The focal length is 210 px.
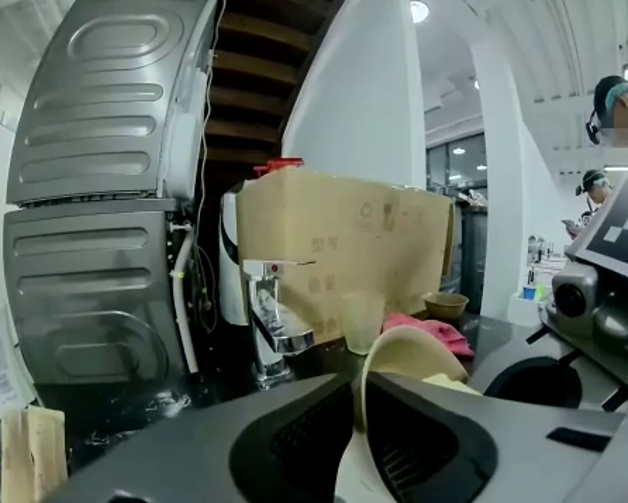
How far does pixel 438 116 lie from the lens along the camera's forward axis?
3.389m

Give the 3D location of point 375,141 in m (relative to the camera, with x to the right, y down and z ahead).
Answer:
(0.272, -0.527, 0.919)

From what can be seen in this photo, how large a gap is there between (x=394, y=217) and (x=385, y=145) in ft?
1.933

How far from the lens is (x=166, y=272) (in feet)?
1.595

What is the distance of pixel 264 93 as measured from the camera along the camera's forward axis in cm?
151.7

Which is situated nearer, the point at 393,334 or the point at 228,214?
the point at 393,334

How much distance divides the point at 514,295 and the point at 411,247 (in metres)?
0.748

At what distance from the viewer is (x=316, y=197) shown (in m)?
0.365

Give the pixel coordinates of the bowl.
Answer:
(394, 368)

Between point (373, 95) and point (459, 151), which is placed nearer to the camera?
point (373, 95)

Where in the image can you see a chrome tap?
[268, 317]

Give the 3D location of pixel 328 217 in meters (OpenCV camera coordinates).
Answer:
(0.026, -0.061, 0.380)

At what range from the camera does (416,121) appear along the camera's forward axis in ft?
2.423

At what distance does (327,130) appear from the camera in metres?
1.338

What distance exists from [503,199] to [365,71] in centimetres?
115.1

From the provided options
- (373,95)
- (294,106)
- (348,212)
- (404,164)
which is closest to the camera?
(348,212)

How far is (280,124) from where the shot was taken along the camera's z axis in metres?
1.712

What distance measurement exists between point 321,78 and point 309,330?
1.862m

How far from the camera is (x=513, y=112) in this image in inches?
34.01
